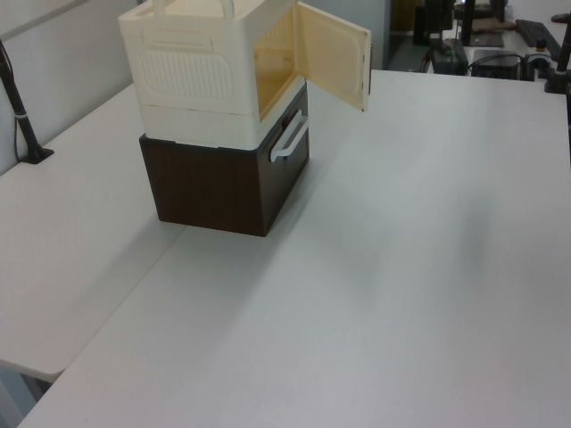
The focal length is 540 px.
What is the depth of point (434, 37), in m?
1.01
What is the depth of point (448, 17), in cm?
107.6
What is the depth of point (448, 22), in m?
1.08
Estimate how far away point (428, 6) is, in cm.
96.6
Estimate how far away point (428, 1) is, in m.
0.96
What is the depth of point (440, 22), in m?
0.98
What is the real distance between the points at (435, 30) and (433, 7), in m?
0.04
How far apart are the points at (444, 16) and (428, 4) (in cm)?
4.7
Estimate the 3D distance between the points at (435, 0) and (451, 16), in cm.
13.1
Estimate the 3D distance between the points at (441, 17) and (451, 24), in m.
0.10
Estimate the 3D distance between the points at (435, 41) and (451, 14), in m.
0.10
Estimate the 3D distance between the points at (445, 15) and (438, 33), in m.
0.03
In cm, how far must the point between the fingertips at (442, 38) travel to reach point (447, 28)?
4.4
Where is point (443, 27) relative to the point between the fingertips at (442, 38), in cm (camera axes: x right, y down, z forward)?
1.2, -3.2, 2.8
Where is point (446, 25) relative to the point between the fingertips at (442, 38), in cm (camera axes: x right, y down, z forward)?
1.6, -3.4, 2.3
